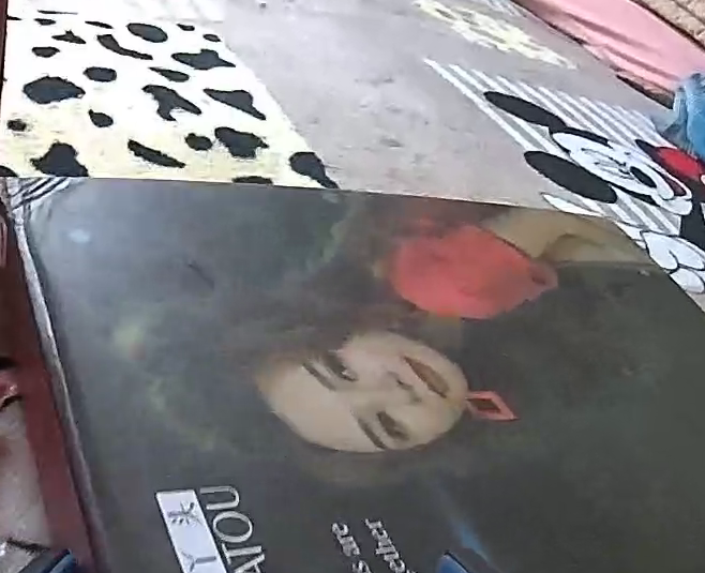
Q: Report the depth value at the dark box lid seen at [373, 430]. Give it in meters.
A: Roughly 0.192 m.
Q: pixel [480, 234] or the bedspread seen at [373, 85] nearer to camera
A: That would be pixel [480, 234].
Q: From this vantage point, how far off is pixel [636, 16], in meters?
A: Its depth is about 0.898 m.
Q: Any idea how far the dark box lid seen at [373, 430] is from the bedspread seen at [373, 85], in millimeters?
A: My estimate is 358 mm.
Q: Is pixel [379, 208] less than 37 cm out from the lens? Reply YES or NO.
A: YES
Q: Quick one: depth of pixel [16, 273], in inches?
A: Pixel [16, 273] sits about 7.8 in away.
